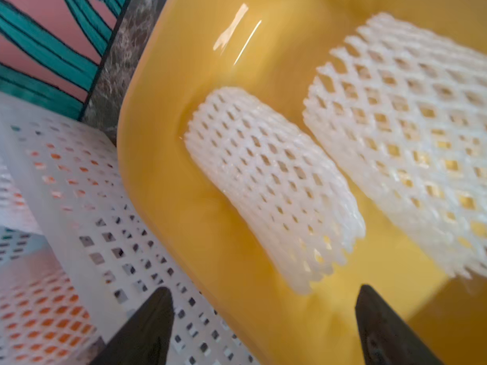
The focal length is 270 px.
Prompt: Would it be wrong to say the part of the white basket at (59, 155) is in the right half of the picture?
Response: Yes.

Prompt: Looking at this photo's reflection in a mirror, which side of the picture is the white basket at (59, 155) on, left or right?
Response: Right.

